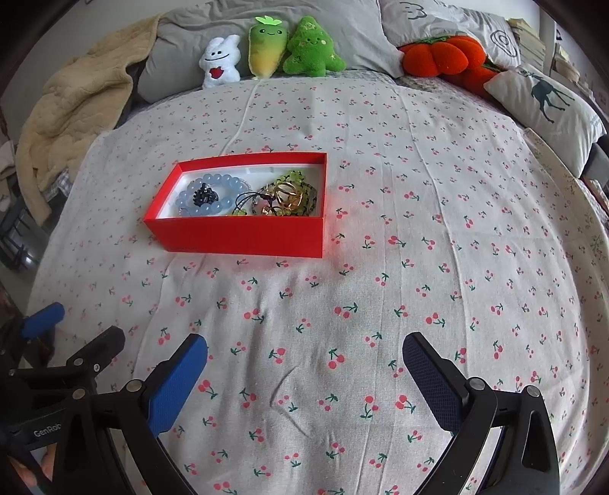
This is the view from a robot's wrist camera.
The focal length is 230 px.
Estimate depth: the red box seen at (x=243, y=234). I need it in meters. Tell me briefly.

The depth of the red box seen at (x=243, y=234) is 0.196m.

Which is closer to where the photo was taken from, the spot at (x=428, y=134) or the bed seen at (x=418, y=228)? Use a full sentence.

Between the spot at (x=428, y=134) and the bed seen at (x=418, y=228), the one more in the foreground is the bed seen at (x=418, y=228).

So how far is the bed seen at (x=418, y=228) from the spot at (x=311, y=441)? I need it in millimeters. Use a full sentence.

Taking depth into account, the bed seen at (x=418, y=228) and the spot at (x=311, y=441) are 219mm apart.

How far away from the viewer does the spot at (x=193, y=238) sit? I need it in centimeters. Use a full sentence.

The spot at (x=193, y=238) has a depth from the camera of 20.7cm.

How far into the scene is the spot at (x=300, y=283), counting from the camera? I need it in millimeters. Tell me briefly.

The depth of the spot at (x=300, y=283) is 203mm.

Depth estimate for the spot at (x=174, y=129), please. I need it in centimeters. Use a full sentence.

The camera sees the spot at (x=174, y=129) at a depth of 36.0cm.

